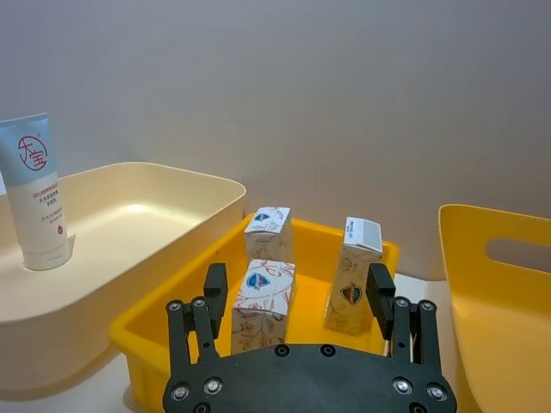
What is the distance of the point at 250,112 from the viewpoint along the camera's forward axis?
1.518 ft

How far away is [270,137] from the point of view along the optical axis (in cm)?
46.3

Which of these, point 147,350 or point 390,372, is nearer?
point 390,372

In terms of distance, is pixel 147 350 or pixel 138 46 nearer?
pixel 147 350

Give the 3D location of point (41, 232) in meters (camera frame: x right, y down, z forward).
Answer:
(-0.269, 0.030, 0.383)

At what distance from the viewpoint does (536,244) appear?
375mm

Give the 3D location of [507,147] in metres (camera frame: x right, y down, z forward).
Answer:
(0.245, -0.063, 0.356)

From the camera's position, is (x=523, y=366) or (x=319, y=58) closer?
(x=523, y=366)

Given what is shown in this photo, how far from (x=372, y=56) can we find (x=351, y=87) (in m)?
0.040

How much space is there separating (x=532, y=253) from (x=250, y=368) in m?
0.399

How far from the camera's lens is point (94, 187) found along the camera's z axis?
1.693 feet

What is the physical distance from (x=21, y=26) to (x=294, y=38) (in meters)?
0.497

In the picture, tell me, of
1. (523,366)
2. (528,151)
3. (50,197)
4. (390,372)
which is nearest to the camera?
(390,372)

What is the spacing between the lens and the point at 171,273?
0.340m

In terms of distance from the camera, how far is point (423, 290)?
422 mm

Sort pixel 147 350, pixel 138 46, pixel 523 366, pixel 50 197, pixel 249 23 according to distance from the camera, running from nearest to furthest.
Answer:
1. pixel 147 350
2. pixel 523 366
3. pixel 50 197
4. pixel 249 23
5. pixel 138 46

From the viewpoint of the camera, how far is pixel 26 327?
0.743 feet

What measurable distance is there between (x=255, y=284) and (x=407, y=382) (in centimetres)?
13.6

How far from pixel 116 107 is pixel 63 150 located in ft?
0.603

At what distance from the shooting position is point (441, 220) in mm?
363

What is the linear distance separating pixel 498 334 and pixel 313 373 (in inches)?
13.38

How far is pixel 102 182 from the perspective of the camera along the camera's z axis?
52.7 cm

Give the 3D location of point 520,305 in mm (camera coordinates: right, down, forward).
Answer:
(273, 112, 376)
